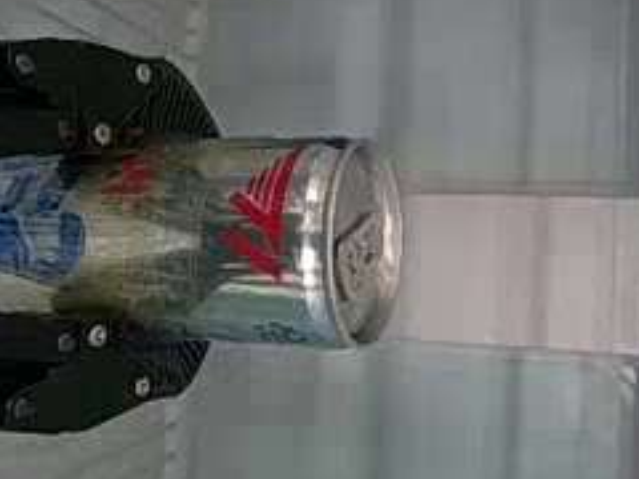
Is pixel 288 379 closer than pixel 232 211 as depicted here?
No

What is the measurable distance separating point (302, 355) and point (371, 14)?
217mm

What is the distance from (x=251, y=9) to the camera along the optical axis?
15.12 inches

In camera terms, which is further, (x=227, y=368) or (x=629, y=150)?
(x=227, y=368)

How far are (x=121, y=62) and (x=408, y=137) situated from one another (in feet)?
0.74

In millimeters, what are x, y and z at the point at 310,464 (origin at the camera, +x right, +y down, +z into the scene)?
(-5, 141, 368)

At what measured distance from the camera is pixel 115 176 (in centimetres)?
15.0

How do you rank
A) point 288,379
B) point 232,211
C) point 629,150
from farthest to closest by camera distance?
point 288,379 → point 629,150 → point 232,211

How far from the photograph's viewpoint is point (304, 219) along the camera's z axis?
0.415ft

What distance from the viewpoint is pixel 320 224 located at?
0.414 feet

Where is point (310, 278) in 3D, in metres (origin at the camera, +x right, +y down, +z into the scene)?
(-0.002, 0.008, 0.128)

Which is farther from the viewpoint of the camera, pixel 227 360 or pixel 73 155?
pixel 227 360

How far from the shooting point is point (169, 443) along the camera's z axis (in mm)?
369

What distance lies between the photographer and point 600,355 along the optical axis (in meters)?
0.31

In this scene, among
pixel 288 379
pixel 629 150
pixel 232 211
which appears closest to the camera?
pixel 232 211

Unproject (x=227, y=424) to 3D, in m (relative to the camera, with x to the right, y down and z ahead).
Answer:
(-0.057, 0.119, 0.385)

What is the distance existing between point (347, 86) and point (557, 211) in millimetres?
151

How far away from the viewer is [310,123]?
0.37 metres

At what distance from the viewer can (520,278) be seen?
12.01 inches

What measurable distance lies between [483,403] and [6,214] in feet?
0.87

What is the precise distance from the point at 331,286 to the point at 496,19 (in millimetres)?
265

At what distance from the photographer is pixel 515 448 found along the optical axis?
12.76 inches

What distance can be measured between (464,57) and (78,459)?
305 millimetres
